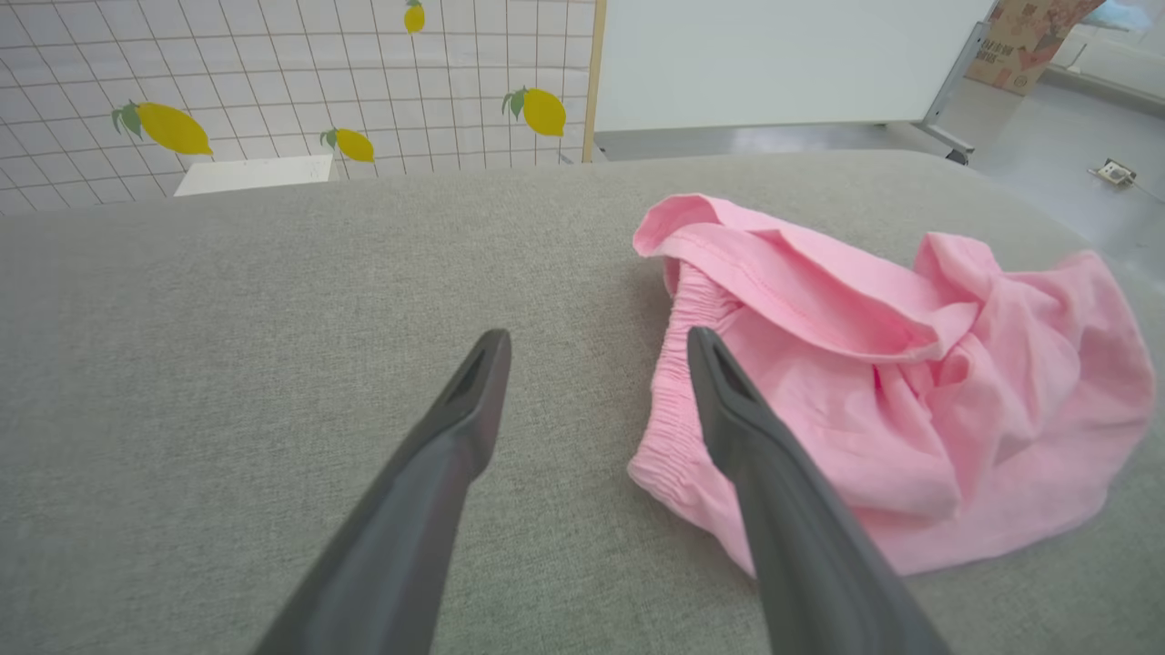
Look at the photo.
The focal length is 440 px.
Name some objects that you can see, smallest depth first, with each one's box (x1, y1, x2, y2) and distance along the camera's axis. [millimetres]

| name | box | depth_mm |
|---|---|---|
| pink cloth garment | [629, 196, 1155, 574] | 160 |
| whiteboard | [594, 0, 995, 132] | 944 |
| brown cardboard box | [966, 0, 1103, 95] | 1765 |

